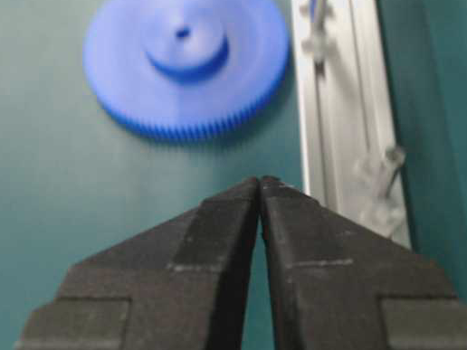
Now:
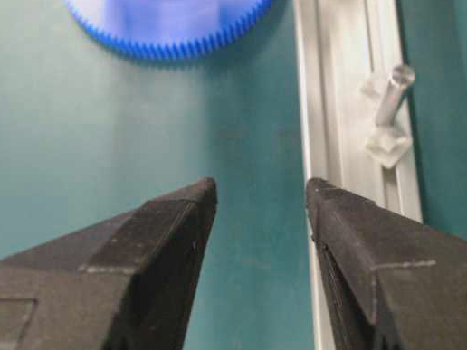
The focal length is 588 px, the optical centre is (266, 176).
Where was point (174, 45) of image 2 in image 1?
[189, 127]
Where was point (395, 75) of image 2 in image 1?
[387, 154]
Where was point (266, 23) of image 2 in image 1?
[272, 109]
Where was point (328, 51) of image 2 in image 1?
[328, 133]
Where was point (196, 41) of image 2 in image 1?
[209, 123]
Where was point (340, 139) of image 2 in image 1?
[340, 213]
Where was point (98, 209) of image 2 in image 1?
hidden
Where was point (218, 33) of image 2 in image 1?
[229, 117]
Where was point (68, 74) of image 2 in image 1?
[92, 152]
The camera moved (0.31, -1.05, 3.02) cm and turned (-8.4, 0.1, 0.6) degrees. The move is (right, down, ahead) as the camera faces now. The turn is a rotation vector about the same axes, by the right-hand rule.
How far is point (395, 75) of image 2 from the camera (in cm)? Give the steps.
In image 1: (387, 154)
Lens distortion: small
With the camera's turn undone = (387, 154) rotated by (8.4, -0.1, -0.6) degrees = (387, 65)
Parallax in y = 65 − 75 = -10 px
Pixels from centre = 65 − 176 = -111 px
Depth = (focal length × move down − pixels from centre × move ahead) / parallax = (588 × (-1.05) − (-111) × 3.02) / (-10) = (-617.4 − (-335.22)) / (-10) = -282.18 / (-10) = 28.2 cm
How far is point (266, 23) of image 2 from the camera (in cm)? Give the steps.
In image 1: (272, 109)
Lens distortion: small
With the camera's turn undone = (272, 109) rotated by (8.4, -0.1, -0.6) degrees = (270, 19)
Parallax in x = 270 − 266 = 4 px, too small to triangulate
Depth ≈ 37.6 cm
